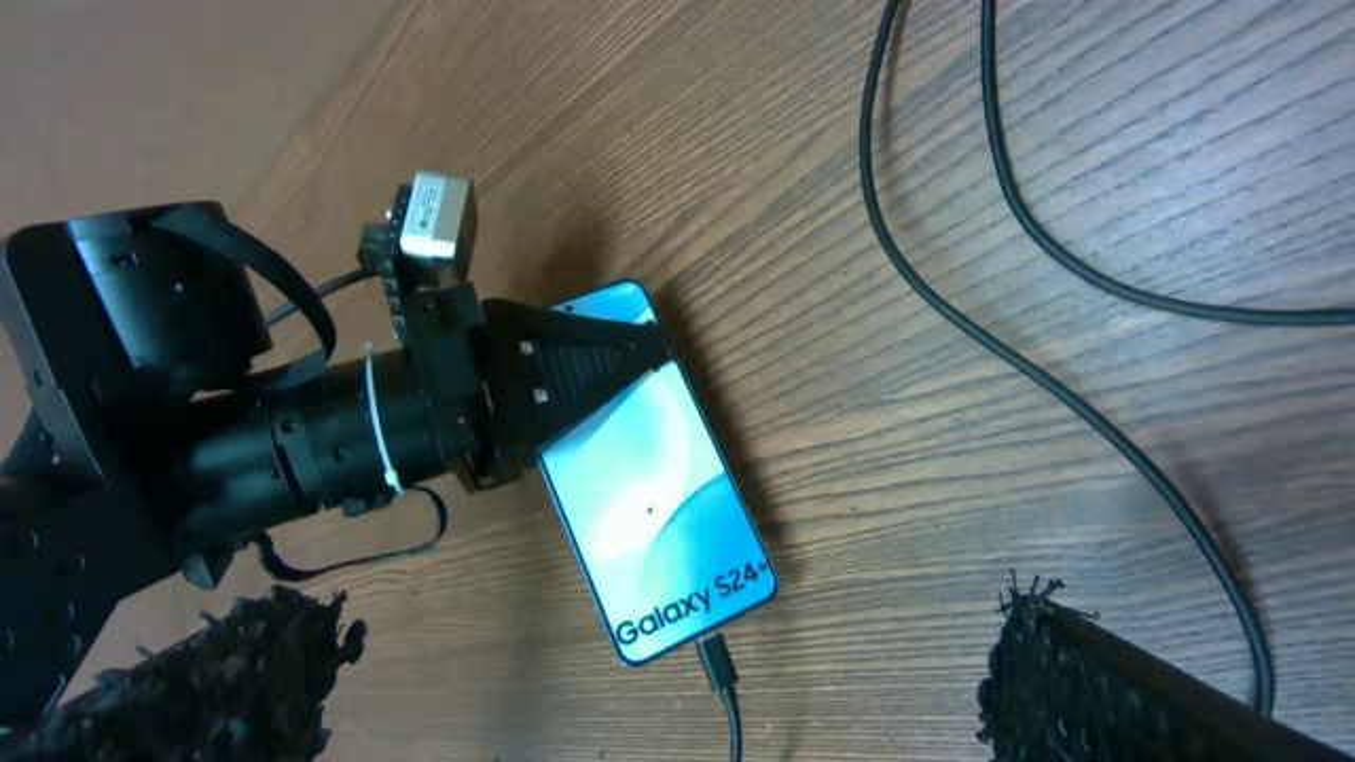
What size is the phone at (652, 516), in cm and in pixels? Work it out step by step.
True size ≈ 10.5 cm
Edge pixels: (603, 408), (705, 631)
Size in pixels = √((705 − 603)² + (631 − 408)²) = 245 px
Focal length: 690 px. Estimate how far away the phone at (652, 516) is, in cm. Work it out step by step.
Depth = focal length × true size ÷ size in pixels = 690 × 10.5 ÷ 245 = 29.6 cm
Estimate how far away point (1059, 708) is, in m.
0.081
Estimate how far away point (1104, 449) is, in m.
0.242
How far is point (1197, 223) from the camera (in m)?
0.223
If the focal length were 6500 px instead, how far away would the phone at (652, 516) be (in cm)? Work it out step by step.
Depth = focal length × true size ÷ size in pixels = 6500 × 10.5 ÷ 245 = 278.6 cm
